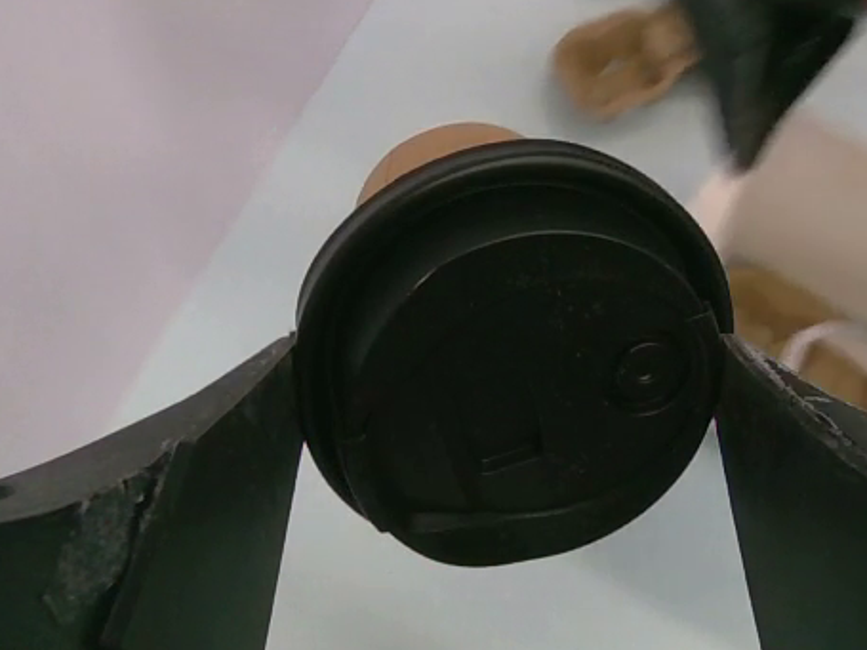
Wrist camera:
How far should the jaws open to grab the black lid at pixel 513,380 in centimeters? No need to be exact.
=> approx. 8 cm
distance from camera to the black lid at pixel 513,380 in centimeters? No need to be exact.
=> approx. 13 cm
